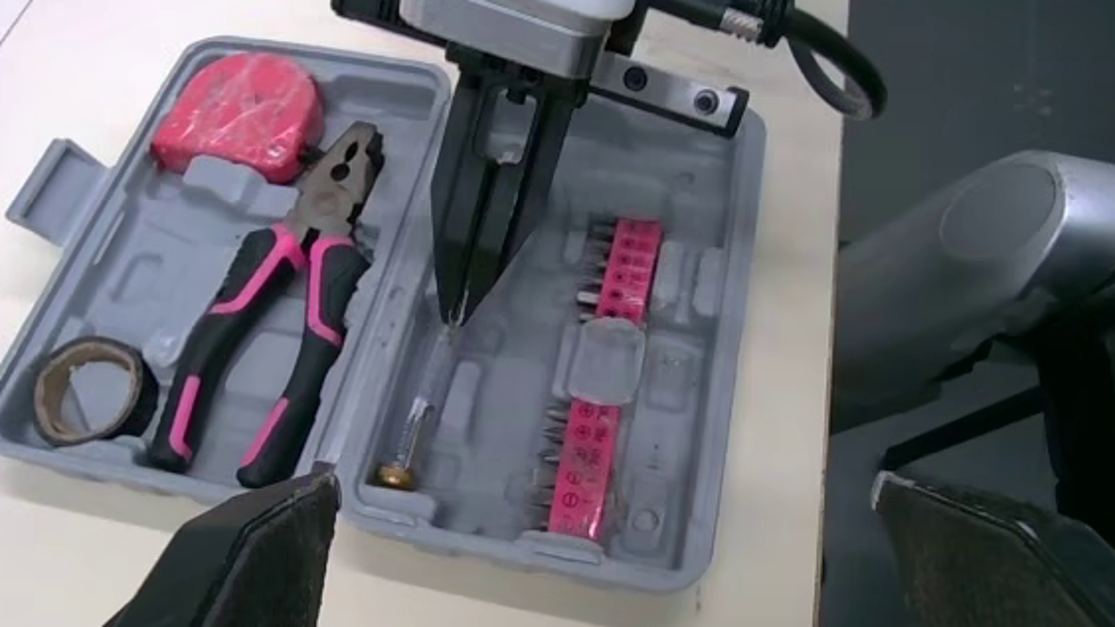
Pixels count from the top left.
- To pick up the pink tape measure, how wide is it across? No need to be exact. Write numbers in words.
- Six centimetres
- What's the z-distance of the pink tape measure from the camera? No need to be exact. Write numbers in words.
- Thirty-one centimetres
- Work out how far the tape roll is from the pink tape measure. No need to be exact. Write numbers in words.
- Thirteen centimetres
